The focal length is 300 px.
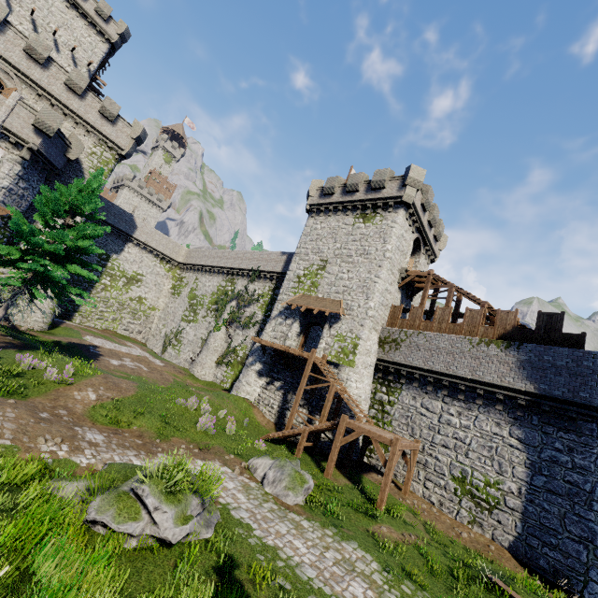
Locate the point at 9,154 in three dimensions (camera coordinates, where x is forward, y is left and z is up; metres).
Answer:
(23.08, 22.32, 11.14)

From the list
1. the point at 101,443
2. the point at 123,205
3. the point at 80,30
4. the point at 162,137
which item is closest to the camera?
the point at 101,443

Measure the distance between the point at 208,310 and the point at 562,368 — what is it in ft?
113

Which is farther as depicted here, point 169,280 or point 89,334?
point 169,280

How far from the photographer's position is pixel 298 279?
2778 centimetres

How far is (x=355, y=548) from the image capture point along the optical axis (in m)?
10.1

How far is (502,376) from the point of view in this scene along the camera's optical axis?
16547mm

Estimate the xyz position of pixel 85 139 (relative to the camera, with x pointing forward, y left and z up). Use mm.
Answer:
(29312, 20931, 15618)

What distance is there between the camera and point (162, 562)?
6.71 m

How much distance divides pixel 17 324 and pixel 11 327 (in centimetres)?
117

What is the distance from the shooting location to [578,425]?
13.9 meters

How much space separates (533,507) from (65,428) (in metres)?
20.3

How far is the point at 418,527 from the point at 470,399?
24.9 ft

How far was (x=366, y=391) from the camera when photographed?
21.1 meters

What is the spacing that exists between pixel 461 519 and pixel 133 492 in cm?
1657

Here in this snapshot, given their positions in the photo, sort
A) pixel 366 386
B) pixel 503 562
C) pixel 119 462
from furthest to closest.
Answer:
1. pixel 366 386
2. pixel 503 562
3. pixel 119 462

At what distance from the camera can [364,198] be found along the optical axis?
26.4 m

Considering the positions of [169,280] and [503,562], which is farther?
[169,280]

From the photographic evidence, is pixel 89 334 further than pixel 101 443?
Yes

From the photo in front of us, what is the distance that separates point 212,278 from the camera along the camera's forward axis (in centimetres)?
4091

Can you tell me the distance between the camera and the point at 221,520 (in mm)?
9094

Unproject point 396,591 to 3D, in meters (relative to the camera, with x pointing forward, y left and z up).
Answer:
(8.63, -2.82, -8.46)

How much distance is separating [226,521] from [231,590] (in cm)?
311
